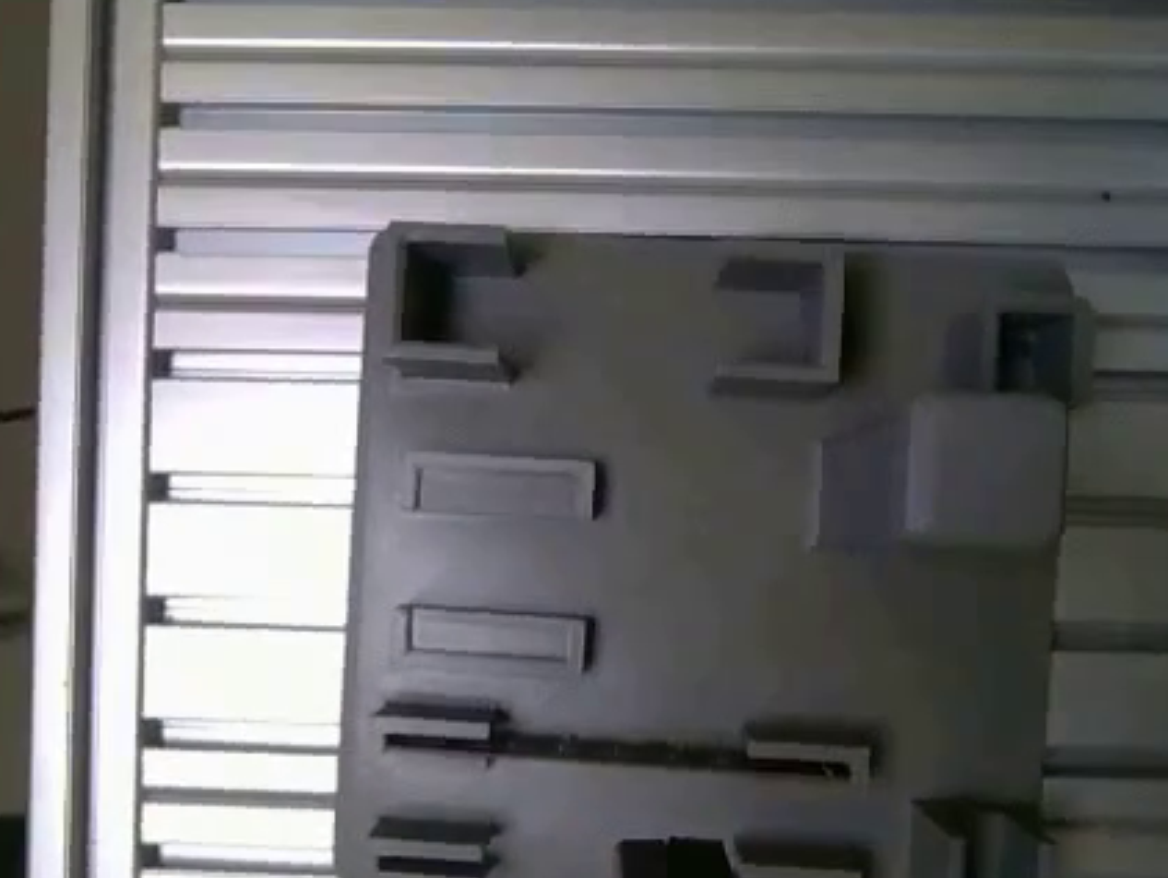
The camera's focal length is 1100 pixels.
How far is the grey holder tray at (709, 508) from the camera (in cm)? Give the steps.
Real span ≈ 21.4 cm
Opposite edges: (356, 550), (1052, 599)
Span in the image = √((1052 - 356)² + (599 - 550)²) = 698 px
Distance = focal length × real span / span in the image = 1100 × 21.4 / 698 = 33.7 cm
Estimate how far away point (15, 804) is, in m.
1.144
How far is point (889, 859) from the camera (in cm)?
33.2
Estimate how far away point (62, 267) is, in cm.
34.4
